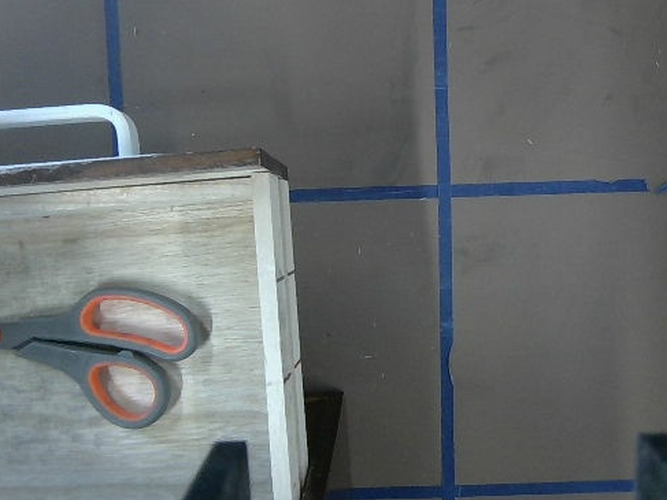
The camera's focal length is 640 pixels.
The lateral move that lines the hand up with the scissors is 17.8 centimetres to the left.
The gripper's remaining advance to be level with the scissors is 19.7 centimetres.
